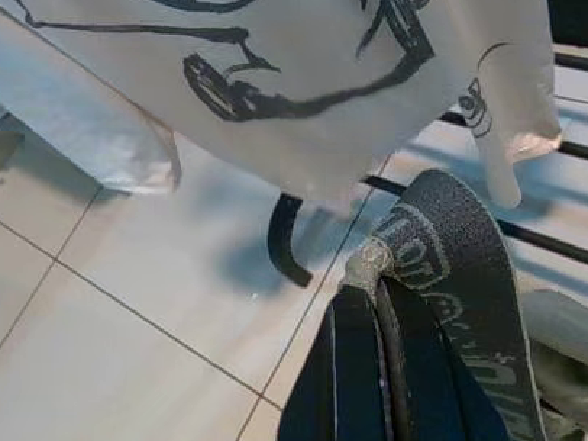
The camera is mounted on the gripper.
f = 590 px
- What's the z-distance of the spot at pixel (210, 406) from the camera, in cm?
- 87.6 centimeters.
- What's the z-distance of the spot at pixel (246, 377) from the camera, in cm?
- 86.7 centimeters.
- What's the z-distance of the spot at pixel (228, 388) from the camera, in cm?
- 87.6 centimeters.
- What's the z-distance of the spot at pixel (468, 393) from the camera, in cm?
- 7.9 centimeters.
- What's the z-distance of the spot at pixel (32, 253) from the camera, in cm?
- 120.8 centimeters.
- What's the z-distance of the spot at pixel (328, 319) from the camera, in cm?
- 9.5 centimeters.
